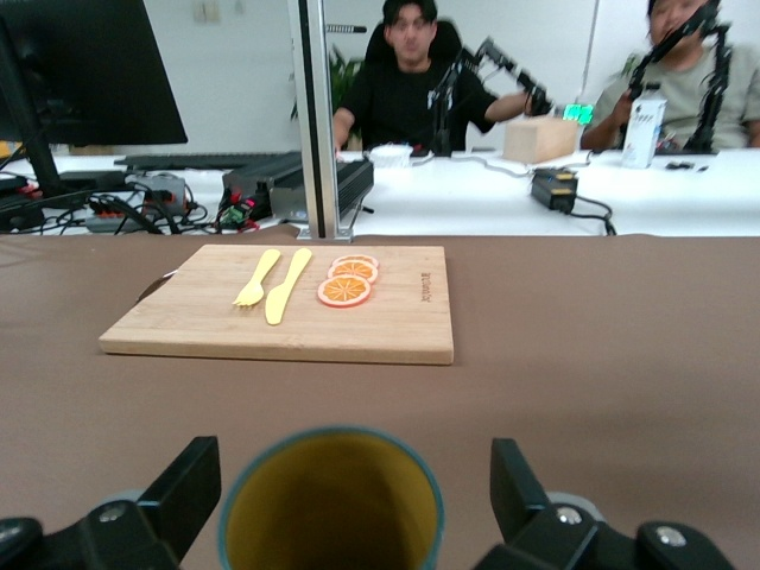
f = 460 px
Compute the lateral displacement of the cup at column 333, row 505 from the center of the fingertips. Use a full sentence.
For the fingers to line up with the cup at column 333, row 505, the hand should shift 0.013 meters to the left.
How far does the TCP still need to travel forward to reach the level of the cup at column 333, row 505? Use a full sentence.
Projected onto the approach axis, the distance from the fingertips to the cup at column 333, row 505 comes to 0.045 meters.
